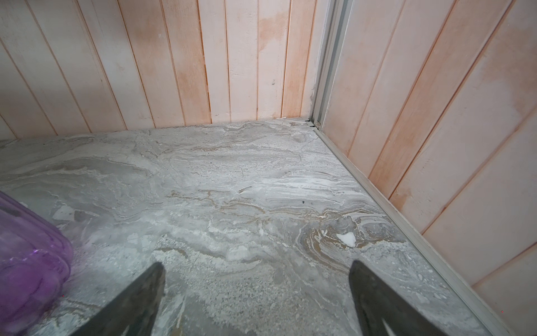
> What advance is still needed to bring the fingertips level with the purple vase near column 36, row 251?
Around 4.8 centimeters forward.
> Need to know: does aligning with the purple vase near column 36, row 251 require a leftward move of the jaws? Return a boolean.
true
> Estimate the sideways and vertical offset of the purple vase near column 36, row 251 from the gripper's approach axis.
It's 17.9 centimeters left and 4.2 centimeters down in the gripper's frame.
